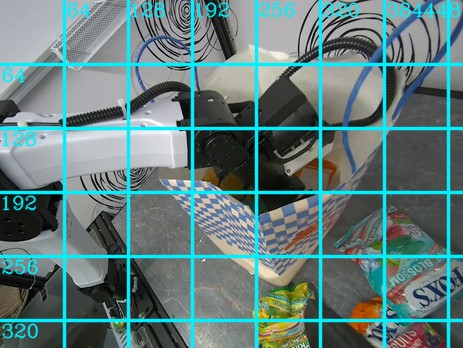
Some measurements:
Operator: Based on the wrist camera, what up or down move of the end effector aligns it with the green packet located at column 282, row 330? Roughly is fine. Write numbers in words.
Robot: twenty-four centimetres down
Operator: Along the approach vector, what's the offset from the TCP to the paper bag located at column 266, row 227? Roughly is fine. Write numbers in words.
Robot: eleven centimetres
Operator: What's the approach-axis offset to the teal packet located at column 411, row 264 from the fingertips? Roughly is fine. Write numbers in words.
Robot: sixteen centimetres
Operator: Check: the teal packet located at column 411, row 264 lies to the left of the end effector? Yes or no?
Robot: no
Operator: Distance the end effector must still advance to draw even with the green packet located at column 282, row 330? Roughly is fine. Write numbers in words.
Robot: fourteen centimetres
